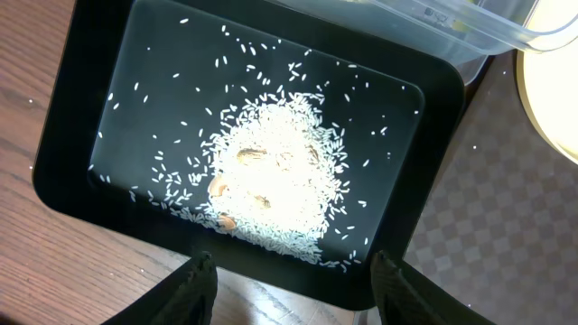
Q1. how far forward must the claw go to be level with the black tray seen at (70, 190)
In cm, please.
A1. 12.5 cm

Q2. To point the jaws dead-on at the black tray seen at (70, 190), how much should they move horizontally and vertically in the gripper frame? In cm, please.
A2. left 17.3 cm, then down 4.8 cm

